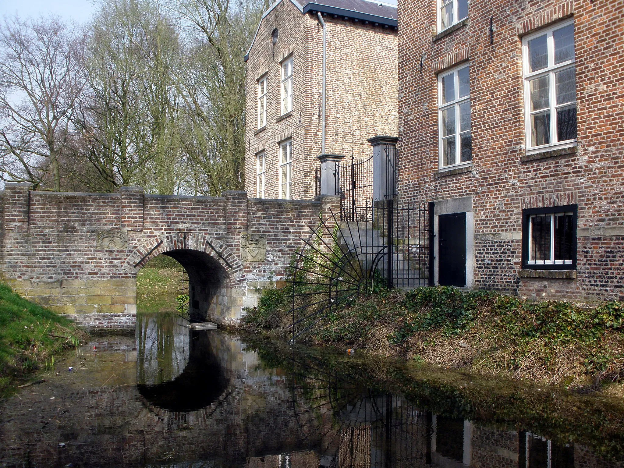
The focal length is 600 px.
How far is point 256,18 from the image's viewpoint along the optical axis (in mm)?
28750

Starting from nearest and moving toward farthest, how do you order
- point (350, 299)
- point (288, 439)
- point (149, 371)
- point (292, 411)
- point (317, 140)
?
1. point (288, 439)
2. point (292, 411)
3. point (149, 371)
4. point (350, 299)
5. point (317, 140)

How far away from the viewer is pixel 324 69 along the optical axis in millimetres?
20219

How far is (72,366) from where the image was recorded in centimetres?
997

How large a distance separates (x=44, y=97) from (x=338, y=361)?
21166mm

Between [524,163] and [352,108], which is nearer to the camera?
[524,163]

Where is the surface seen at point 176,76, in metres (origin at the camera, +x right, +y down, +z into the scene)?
(-6.20, -7.21, 27.44)

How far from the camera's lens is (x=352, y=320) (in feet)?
39.8

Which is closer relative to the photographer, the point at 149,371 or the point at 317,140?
the point at 149,371

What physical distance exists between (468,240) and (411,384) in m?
4.67

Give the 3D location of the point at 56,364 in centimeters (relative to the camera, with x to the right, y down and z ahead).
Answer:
(-425, 218, 1002)

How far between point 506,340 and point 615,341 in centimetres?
160

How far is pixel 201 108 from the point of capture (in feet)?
93.0

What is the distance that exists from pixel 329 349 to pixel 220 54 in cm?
2051

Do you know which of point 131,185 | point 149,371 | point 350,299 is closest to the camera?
point 149,371

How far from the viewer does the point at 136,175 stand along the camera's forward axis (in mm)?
26219

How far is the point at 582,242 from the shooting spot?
978 cm

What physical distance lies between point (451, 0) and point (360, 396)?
9624mm

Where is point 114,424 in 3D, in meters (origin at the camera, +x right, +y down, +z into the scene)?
(-2.12, 2.04, 6.44)

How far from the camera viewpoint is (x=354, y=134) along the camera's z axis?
20.7 m

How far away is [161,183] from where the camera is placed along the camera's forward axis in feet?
84.2

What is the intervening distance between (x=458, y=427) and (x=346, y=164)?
14471 millimetres
